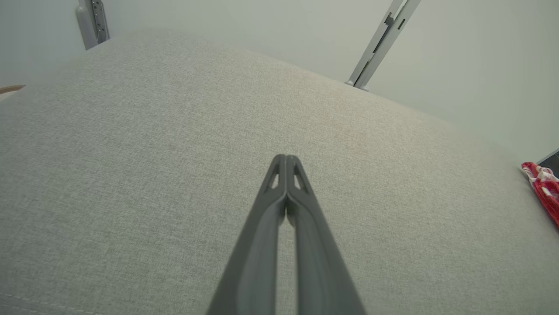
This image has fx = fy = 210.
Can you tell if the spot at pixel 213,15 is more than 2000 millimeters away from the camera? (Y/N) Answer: N
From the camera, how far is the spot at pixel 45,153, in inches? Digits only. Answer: 7.4
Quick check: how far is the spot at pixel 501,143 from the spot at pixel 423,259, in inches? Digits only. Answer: 45.0
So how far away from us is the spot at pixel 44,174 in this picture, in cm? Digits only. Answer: 17.8
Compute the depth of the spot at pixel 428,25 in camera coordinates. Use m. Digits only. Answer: 0.697
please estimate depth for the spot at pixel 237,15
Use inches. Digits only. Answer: 28.8
